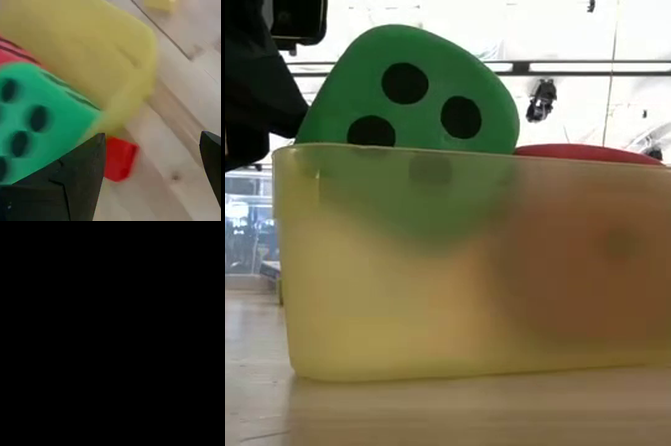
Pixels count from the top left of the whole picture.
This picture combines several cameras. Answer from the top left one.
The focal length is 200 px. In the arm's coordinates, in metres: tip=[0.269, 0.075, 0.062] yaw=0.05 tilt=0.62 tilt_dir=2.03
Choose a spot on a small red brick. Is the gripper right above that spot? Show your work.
Small red brick: pixel (120, 159)
Going straight down, the gripper lands at: (173, 146)
Offset right in the picture ~ -0.039 m
Offset up in the picture ~ -0.011 m
Picture right, in the arm's axes = (cos(yaw), sin(yaw)) = (cos(0.05), sin(0.05)) = (0.999, 0.050)
Picture up, in the arm's axes = (-sin(yaw), cos(yaw)) = (-0.050, 0.999)
Move = offset right * picture right + offset up * picture up = -0.039 * (0.999, 0.050) + (-0.011) * (-0.050, 0.999) = (-0.038, -0.013) m
New position = tip + move = (0.269, 0.075) + (-0.038, -0.013) = (0.231, 0.062) m
Length of the move = sqrt((-0.038)**2 + (-0.013)**2) = 0.040 m
Lined up (within 0.02 m)? 0.040 >= 0.02, so no
